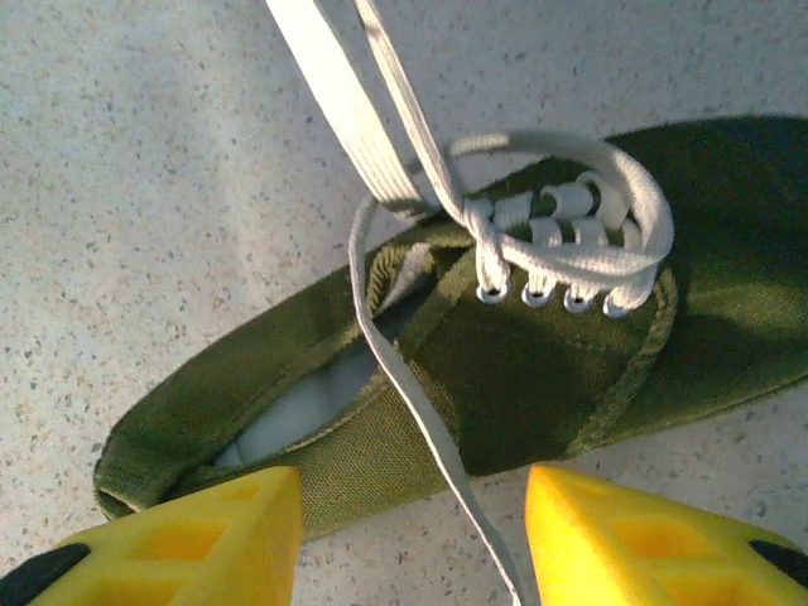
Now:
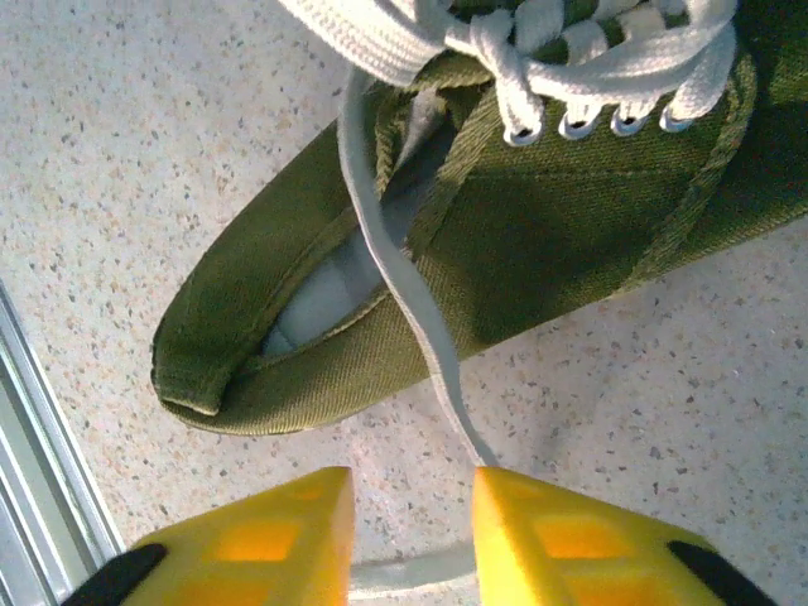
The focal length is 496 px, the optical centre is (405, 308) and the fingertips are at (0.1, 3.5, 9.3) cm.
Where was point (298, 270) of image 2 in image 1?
[272, 389]
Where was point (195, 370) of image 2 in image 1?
[143, 465]
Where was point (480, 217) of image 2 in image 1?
[447, 359]
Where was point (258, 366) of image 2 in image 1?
[206, 476]
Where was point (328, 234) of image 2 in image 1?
[311, 356]
